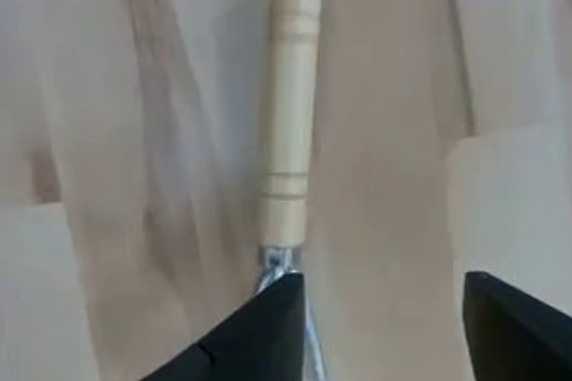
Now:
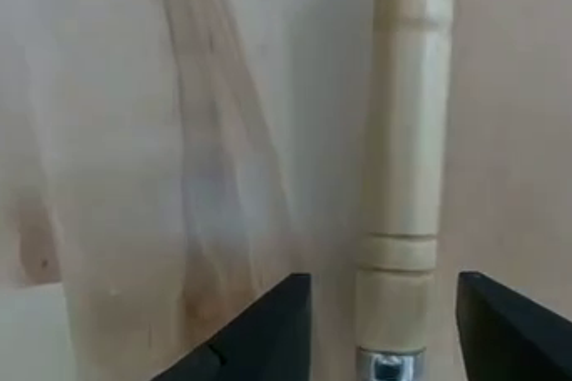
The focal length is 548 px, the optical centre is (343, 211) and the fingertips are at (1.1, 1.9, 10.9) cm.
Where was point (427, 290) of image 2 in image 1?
[302, 208]
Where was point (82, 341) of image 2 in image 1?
[78, 243]
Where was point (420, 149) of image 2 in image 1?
[296, 122]
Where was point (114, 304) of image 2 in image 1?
[99, 218]
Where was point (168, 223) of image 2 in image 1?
[134, 162]
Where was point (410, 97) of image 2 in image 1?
[289, 86]
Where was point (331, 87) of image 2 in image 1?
[243, 71]
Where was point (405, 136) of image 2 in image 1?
[285, 113]
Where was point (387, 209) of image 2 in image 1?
[275, 158]
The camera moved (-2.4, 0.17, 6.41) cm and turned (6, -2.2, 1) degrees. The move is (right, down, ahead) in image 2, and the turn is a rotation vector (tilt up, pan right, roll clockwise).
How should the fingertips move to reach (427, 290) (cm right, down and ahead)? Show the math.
Match in image 1: (302, 208)
Lens distortion: small
With the camera's turn undone = (302, 208) rotated by (-6, 2.2, -1) degrees = (323, 266)
Shift in x = 323 - 427 = -104 px
Pixels from centre = 323 - 343 = -20 px
Depth = (focal length * move right - pixels from centre * move ahead) / shift = (548 * (-2.4) - (-20) * 6.41) / (-104) = (-1315.2 - (-128.2)) / (-104) = -1187 / (-104) = 11.4 cm
Right of the camera = (x - centre x) * depth / focal length = (427 - 343) * 11.4 / 548 = 1.7 cm
Down from the camera = (y - centre y) * depth / focal length = (290 - 211) * 11.4 / 548 = 1.6 cm
Offset = (right, down, depth) - fingertips = (1.7, 1.6, 11.4) - (1.1, 1.9, 10.9) = (0.6, -0.3, 0.5) cm
Would the fingertips close on that exact spot? maybe
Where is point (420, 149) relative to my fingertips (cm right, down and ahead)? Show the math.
Match in image 1: (296, 122)
Lens distortion: small
With the camera's turn undone = (296, 122) rotated by (-6, 2.2, -1) degrees = (317, 181)
Shift in x = 317 - 420 = -103 px
Pixels from centre = 317 - 343 = -26 px
Depth = (focal length * move right - pixels from centre * move ahead) / shift = (548 * (-2.4) - (-26) * 6.41) / (-103) = (-1315.2 - (-166.66)) / (-103) = -1148.54 / (-103) = 11.2 cm
Right of the camera = (x - centre x) * depth / focal length = (420 - 343) * 11.2 / 548 = 1.6 cm
Down from the camera = (y - centre y) * depth / focal length = (149 - 211) * 11.2 / 548 = -1.3 cm
Offset = (right, down, depth) - fingertips = (1.6, -1.3, 11.2) - (1.1, 1.9, 10.9) = (0.5, -3.2, 0.3) cm
Would the fingertips close on that exact spot? no
